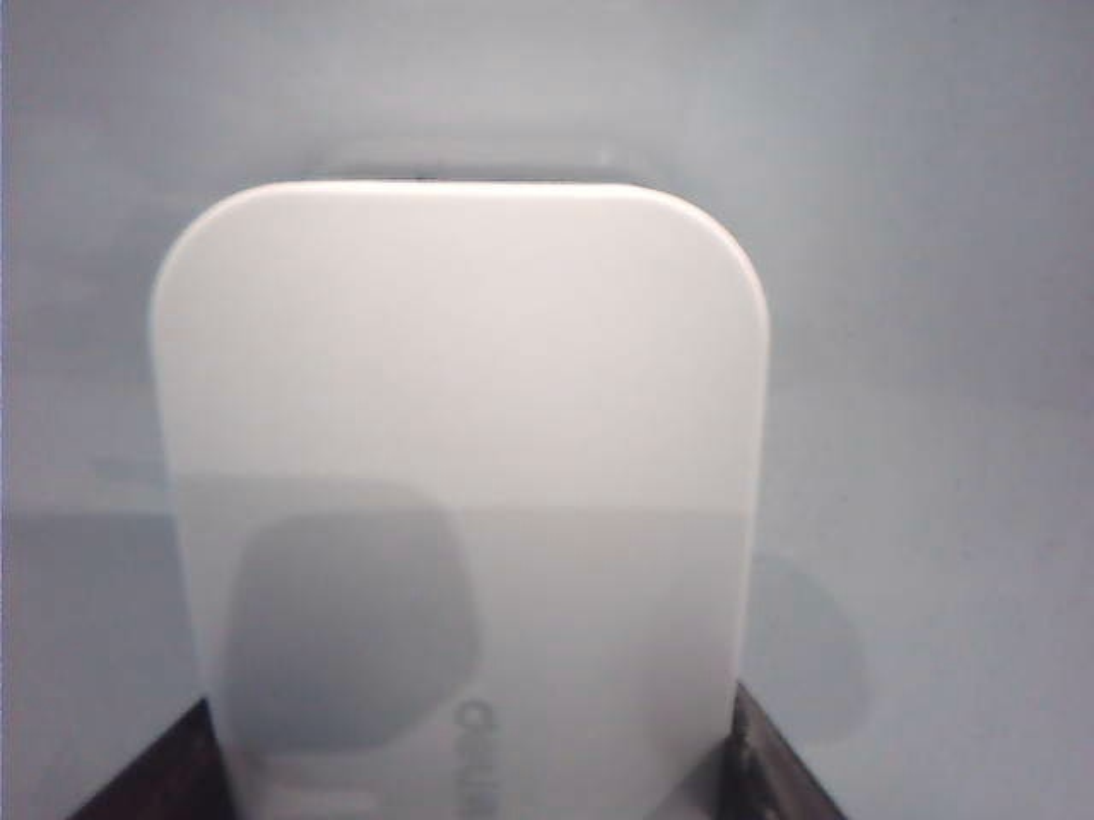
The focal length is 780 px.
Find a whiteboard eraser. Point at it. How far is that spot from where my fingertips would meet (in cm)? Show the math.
Where the fingertips would meet: at (484, 710), depth: about 9.6 cm
Whiteboard eraser: at (464, 496), depth: about 8.3 cm
Ahead = object depth - fingertip depth = 8.3 - 9.6 = -1.3 cm
Right of the fingertips: about -0.1 cm
Down from the fingertips: about -2.8 cm
Total distance = sqrt(ahead^2 + right^2 + down^2) = sqrt((-1.3)^2 + (-0.1)^2 + (-2.8)^2) = 3.1 cm
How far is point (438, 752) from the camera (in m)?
0.092
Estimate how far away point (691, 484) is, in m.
0.084
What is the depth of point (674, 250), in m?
0.078
